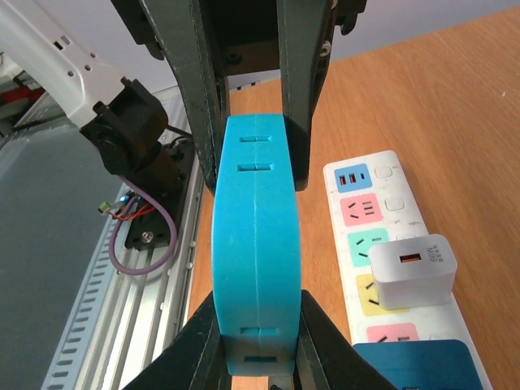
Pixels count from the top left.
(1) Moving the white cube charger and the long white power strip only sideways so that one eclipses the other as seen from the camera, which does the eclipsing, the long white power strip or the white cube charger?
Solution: the white cube charger
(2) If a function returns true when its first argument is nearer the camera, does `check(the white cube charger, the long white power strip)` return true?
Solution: yes
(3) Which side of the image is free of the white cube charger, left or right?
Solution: left
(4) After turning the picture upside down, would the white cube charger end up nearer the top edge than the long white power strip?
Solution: yes
